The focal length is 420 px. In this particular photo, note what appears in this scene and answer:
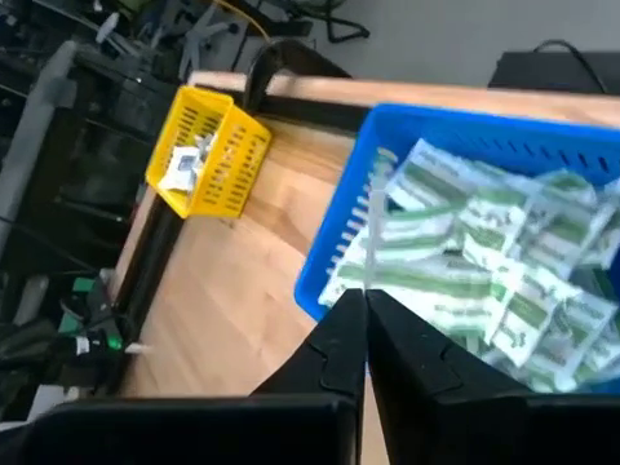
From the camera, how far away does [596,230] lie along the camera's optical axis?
0.447ft

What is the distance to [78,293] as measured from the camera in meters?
0.77

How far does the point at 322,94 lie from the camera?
13.57 inches

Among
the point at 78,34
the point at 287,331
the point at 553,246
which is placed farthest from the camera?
the point at 78,34

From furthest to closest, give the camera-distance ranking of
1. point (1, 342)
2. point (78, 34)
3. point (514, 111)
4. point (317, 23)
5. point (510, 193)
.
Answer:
1. point (78, 34)
2. point (317, 23)
3. point (1, 342)
4. point (514, 111)
5. point (510, 193)

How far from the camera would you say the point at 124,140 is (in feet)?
11.19

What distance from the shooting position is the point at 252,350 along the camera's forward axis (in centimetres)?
34.1

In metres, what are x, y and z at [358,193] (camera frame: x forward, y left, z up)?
(0.221, -0.026, 0.021)

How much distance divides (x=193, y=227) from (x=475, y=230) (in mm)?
378

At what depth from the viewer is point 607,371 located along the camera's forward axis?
0.13 meters

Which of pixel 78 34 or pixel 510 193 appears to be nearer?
pixel 510 193

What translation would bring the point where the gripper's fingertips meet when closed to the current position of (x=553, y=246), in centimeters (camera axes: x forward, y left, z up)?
(3.8, -7.2, 1.4)

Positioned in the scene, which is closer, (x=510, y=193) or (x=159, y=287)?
(x=510, y=193)

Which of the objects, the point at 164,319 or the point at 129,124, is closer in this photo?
the point at 164,319

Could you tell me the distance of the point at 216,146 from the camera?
0.36 m

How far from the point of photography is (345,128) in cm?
30.9

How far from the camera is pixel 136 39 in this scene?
2.91 metres

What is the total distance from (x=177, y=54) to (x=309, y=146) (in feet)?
11.08

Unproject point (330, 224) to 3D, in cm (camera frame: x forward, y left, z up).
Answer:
(22.1, -1.1, 0.4)

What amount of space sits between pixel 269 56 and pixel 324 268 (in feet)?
0.80

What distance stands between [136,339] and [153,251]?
0.11m

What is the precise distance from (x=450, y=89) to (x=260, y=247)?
20.3cm

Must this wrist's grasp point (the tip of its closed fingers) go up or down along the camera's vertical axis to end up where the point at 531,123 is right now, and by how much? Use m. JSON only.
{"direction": "up", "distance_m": 0.058}

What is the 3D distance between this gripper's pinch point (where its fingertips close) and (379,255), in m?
0.09

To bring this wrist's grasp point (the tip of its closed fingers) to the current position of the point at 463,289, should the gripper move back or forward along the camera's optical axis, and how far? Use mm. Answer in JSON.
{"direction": "forward", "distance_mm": 57}

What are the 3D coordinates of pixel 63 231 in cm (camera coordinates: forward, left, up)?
(80.7, 46.4, 0.1)

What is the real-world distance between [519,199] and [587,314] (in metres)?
0.05
